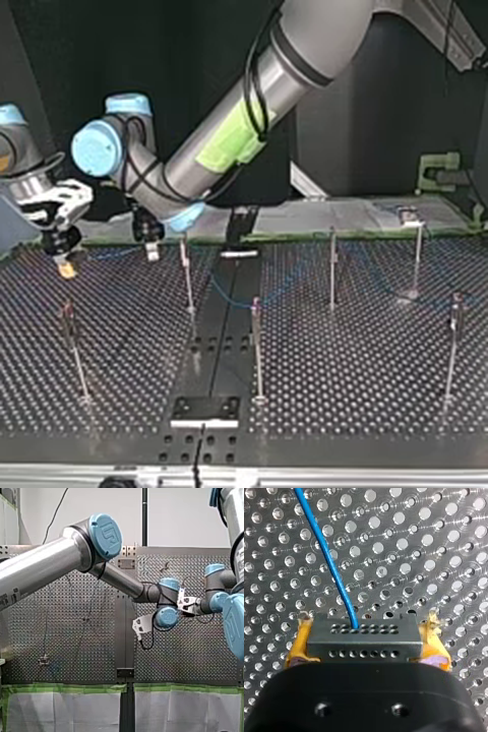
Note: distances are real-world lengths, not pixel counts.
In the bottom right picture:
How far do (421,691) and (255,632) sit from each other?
254 mm

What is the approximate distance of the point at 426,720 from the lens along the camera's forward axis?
0.228 ft

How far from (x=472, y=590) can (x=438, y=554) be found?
0.040m

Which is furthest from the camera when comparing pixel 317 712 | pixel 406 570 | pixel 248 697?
pixel 248 697

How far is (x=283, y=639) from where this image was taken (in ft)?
0.972

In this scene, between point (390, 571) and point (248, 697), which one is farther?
point (248, 697)

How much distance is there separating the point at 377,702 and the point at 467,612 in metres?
0.202

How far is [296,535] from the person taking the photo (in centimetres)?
26.2

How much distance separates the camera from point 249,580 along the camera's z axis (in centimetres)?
28.3

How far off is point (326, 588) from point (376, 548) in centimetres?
5.7

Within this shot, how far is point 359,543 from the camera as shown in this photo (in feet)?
0.837

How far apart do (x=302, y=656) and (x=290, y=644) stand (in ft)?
0.616

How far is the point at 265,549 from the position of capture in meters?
0.271

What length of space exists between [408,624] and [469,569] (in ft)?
0.475

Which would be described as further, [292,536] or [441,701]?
[292,536]

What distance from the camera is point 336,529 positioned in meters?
0.255

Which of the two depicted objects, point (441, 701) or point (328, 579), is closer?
point (441, 701)

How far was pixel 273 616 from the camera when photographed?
0.292 m

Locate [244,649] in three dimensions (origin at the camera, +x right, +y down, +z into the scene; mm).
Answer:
(-123, 40, 307)

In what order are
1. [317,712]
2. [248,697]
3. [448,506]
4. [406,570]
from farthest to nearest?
1. [248,697]
2. [406,570]
3. [448,506]
4. [317,712]

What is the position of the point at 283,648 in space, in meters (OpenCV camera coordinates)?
(-0.082, 0.038, 0.299)

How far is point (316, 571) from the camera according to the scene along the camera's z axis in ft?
0.883

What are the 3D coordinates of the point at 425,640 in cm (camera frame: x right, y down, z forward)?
(2.4, 1.3, 12.3)
